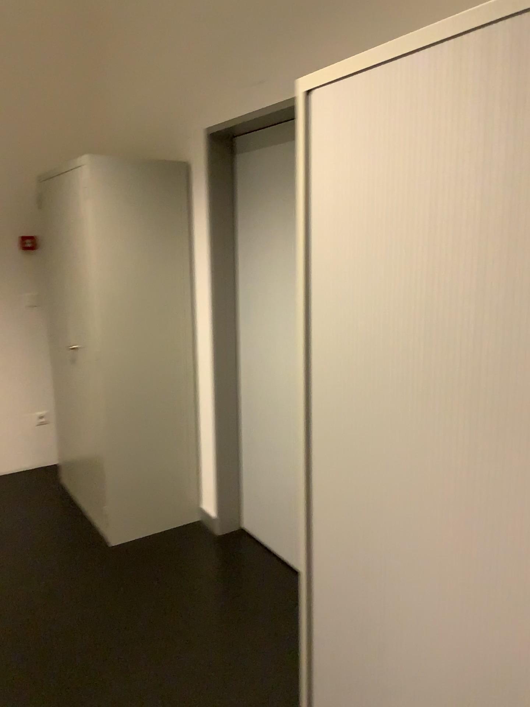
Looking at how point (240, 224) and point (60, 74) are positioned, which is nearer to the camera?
point (240, 224)

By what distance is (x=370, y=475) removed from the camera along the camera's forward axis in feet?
4.56

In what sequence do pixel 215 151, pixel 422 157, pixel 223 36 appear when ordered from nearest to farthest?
pixel 422 157
pixel 223 36
pixel 215 151

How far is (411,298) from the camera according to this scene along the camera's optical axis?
122cm

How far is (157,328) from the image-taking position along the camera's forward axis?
9.69 feet

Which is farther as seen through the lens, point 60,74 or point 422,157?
point 60,74

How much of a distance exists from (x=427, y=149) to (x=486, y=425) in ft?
1.77

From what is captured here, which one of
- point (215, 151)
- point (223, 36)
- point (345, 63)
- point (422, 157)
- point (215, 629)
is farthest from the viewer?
point (215, 151)

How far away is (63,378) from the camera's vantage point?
357 cm

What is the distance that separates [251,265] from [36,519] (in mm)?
1832

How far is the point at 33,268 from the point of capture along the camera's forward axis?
3.83 metres

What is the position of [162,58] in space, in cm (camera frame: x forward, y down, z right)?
(308, -151, -53)

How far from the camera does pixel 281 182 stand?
249 centimetres

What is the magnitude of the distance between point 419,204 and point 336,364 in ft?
1.48

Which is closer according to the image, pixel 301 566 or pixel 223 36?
pixel 301 566

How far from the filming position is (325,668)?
1.64m

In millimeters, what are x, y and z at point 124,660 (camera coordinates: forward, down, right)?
(2131, 1138, -506)

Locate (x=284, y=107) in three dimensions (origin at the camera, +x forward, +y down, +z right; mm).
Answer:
(2225, -900, 77)

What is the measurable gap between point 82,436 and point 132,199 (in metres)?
1.30

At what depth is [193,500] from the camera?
3.20 m

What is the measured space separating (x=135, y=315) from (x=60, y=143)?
166 centimetres

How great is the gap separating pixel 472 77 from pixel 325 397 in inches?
31.2

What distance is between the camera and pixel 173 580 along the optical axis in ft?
8.65
